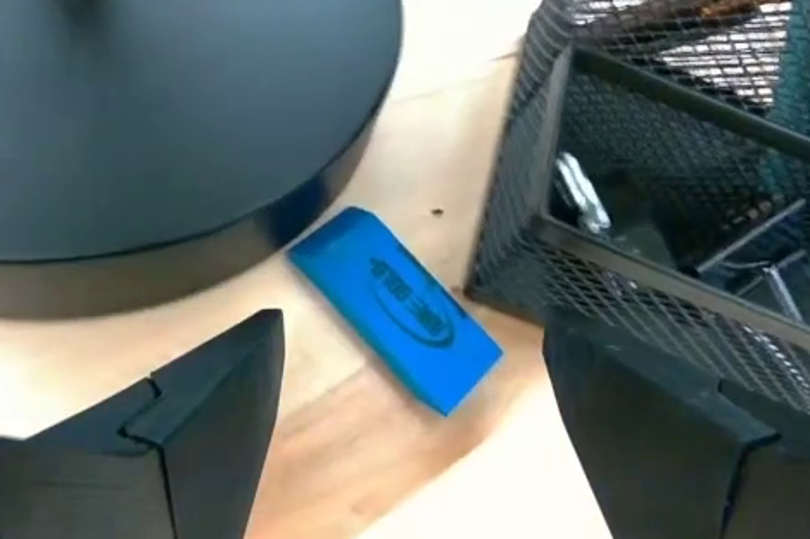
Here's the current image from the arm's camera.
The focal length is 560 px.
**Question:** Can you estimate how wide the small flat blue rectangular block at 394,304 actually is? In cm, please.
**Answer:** 2.1 cm.

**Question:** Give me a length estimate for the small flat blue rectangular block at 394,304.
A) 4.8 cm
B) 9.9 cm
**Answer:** A

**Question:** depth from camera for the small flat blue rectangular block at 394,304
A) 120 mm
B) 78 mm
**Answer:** A

